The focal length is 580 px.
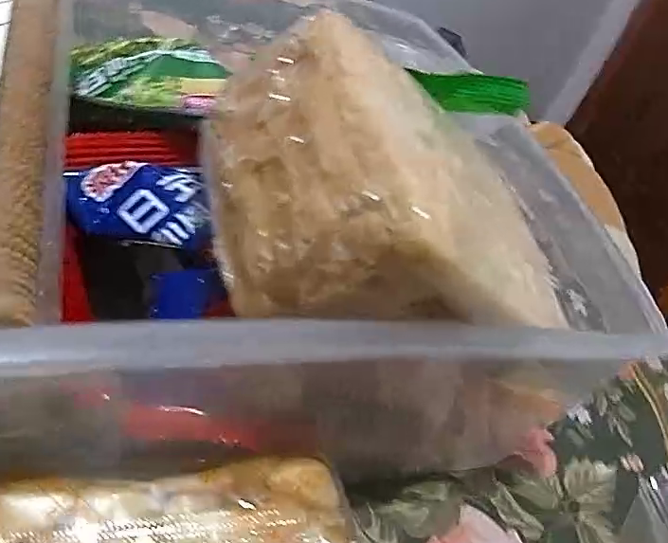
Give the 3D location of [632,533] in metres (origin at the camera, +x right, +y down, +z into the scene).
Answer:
(0.114, 0.083, 0.175)

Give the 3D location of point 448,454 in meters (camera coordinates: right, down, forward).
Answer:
(0.030, 0.044, 0.141)

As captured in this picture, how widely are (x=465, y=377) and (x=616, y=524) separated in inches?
5.05

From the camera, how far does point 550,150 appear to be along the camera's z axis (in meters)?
0.389

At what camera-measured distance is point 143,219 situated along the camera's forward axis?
120mm

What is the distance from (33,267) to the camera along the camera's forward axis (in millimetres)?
83

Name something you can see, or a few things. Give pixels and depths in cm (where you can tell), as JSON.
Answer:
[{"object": "pale rice cake block", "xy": [363, 197], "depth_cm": 8.1}, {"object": "clear plastic bin", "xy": [13, 366]}]

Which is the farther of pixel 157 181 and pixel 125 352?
pixel 157 181

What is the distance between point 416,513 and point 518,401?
0.046 m

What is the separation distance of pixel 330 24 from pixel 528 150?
0.096m

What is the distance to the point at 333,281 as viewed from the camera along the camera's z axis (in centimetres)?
8.4

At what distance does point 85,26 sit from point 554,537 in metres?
0.221

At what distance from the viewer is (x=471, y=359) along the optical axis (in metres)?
0.092

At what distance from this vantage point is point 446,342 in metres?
0.089

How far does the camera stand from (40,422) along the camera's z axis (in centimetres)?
6.8

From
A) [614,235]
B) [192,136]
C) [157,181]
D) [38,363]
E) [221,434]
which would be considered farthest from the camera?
[614,235]

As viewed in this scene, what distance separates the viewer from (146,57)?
15.2 cm

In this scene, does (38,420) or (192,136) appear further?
(192,136)
